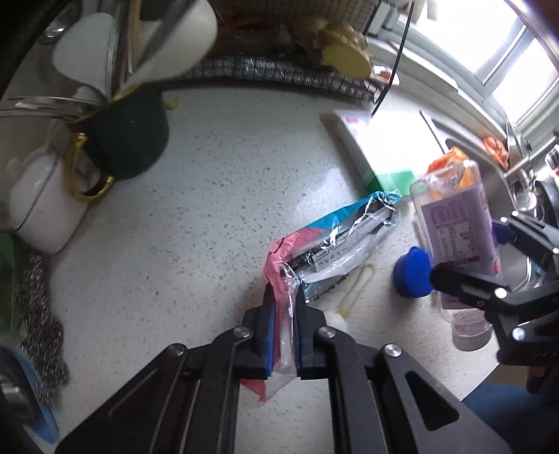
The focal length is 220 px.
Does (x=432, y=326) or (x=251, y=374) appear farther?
(x=432, y=326)

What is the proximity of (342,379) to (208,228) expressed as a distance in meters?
0.135

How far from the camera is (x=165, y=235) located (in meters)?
0.145

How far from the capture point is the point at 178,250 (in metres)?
0.143

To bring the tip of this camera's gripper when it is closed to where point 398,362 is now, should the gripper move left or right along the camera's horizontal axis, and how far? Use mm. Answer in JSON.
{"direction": "right", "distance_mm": 38}

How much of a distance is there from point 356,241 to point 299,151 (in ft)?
0.354

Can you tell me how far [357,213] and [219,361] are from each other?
123 millimetres

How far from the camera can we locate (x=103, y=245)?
0.129 m

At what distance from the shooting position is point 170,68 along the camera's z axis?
3.00 inches

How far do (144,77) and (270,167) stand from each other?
0.422 feet

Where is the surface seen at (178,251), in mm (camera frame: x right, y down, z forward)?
(-76, 11, 143)

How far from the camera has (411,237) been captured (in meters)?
0.186

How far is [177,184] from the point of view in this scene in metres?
0.161

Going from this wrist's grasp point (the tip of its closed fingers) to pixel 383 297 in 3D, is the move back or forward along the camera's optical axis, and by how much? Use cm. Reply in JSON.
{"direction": "forward", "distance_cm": 2.8}

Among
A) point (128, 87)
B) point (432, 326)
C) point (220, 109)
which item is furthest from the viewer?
point (220, 109)

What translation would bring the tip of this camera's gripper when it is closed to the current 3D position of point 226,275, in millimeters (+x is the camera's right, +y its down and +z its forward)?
(-39, -8, 14)

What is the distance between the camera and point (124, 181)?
0.151 m

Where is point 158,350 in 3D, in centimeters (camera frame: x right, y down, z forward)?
(-8.7, 7.9, 11.5)

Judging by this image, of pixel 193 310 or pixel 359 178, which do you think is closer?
pixel 193 310

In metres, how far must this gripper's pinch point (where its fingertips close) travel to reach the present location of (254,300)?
0.025

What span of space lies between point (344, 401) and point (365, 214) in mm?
123

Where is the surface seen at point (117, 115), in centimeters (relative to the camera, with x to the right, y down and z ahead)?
(-11.0, -8.0, 9.3)

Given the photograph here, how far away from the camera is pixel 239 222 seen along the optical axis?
0.523ft

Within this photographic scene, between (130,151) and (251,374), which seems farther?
(130,151)

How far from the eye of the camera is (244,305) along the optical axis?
14.0 cm

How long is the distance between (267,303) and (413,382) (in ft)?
0.227

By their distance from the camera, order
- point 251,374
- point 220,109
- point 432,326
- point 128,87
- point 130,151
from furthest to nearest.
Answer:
1. point 220,109
2. point 432,326
3. point 130,151
4. point 128,87
5. point 251,374
